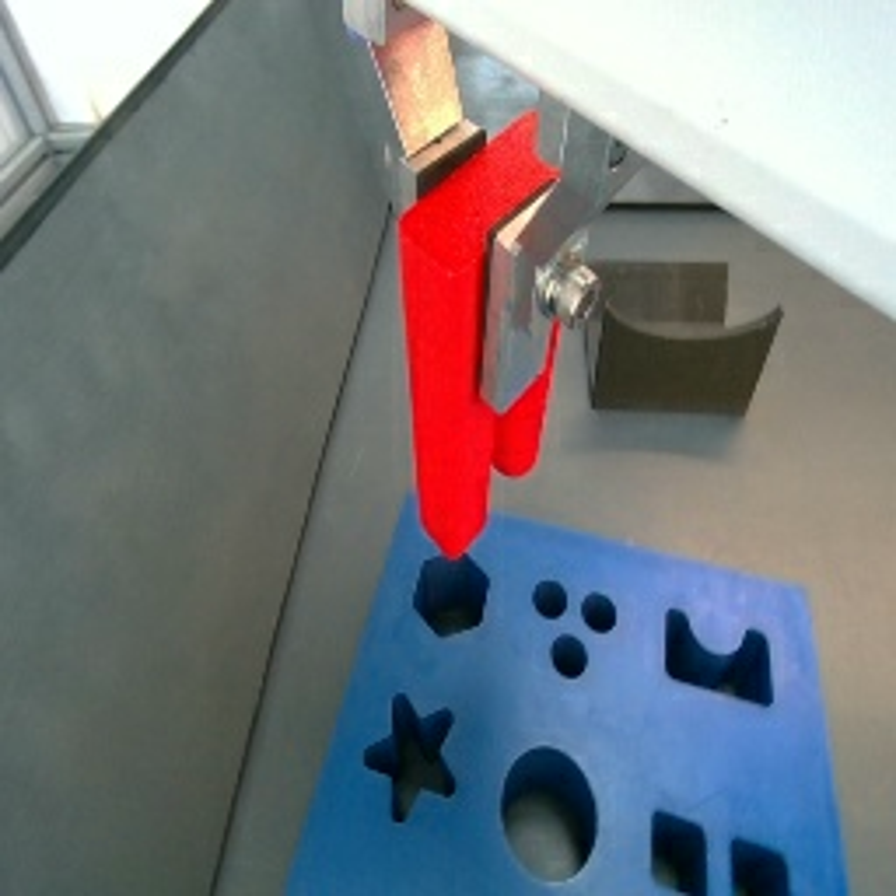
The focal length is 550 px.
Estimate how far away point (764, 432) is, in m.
0.415
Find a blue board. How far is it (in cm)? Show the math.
Position in the image: (666, 712)
Edges: (348, 698), (820, 698)
Size in pixels = 820 - 348 = 472 px
Real size ≈ 23.3 cm
Depth = focal length * real size / size in pixels = 550 * 23.3 / 472 = 27.2 cm
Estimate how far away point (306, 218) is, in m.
0.494
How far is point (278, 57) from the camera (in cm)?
53.4
